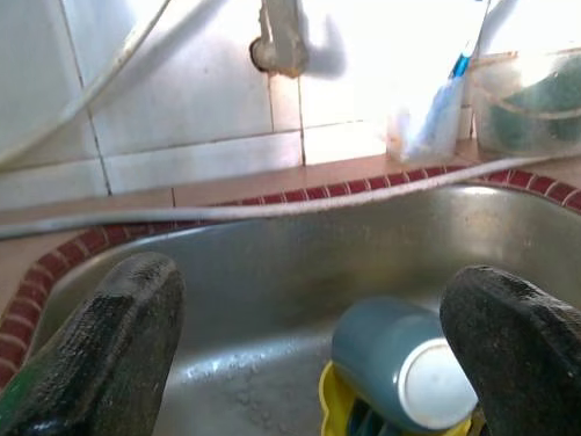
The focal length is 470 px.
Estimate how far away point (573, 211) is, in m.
0.349
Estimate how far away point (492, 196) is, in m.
0.402
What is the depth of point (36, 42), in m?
0.360
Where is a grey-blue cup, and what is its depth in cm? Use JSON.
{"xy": [391, 354], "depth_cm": 28.0}
